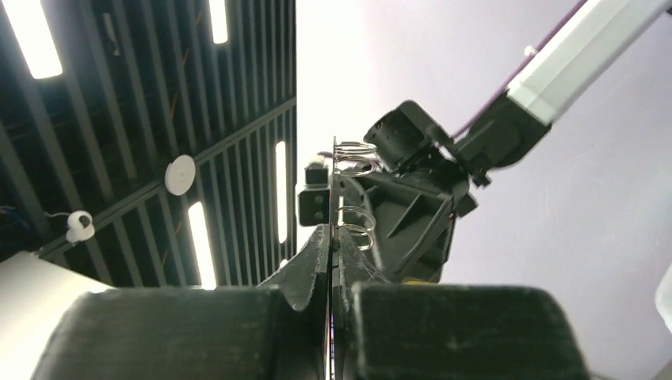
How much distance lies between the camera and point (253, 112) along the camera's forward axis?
8.807ft

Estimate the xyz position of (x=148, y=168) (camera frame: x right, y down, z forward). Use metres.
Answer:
(-1.022, -0.131, 1.858)

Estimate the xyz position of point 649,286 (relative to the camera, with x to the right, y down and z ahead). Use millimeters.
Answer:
(666, 201, 719)

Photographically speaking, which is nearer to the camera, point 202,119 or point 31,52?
point 31,52

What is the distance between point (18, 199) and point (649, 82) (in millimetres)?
1883

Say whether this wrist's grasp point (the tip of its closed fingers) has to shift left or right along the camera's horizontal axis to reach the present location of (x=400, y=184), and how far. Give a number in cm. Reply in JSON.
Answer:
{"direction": "right", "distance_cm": 5.6}

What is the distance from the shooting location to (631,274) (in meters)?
0.721

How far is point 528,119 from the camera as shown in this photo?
0.313m

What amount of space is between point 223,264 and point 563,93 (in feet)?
9.350

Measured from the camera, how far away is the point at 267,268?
3615 millimetres

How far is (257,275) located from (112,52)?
241.9cm

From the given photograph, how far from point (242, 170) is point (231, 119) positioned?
1.483 ft

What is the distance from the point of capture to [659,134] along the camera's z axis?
596 millimetres

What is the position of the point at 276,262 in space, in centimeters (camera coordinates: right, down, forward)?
(-65.4, 77.1, 375.9)

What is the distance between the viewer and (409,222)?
24.9cm

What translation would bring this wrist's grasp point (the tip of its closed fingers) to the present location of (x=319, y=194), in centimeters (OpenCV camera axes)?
(-1.3, -1.6, 18.7)

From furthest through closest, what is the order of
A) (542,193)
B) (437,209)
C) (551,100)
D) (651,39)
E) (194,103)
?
(194,103), (542,193), (651,39), (551,100), (437,209)

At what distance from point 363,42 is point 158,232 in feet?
6.122

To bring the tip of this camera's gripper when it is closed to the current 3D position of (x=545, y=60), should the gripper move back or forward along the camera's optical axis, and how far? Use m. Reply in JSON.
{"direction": "forward", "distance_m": 0.162}

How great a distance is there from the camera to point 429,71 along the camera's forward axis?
0.679 metres

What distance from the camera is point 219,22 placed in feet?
6.907

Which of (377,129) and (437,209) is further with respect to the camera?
(377,129)

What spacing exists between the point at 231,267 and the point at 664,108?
2906mm

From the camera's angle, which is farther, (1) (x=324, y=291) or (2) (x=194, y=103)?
(2) (x=194, y=103)

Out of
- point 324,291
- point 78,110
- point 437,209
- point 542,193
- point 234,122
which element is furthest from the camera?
point 234,122

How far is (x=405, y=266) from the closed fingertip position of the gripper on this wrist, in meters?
0.084

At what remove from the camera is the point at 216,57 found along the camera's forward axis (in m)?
2.161
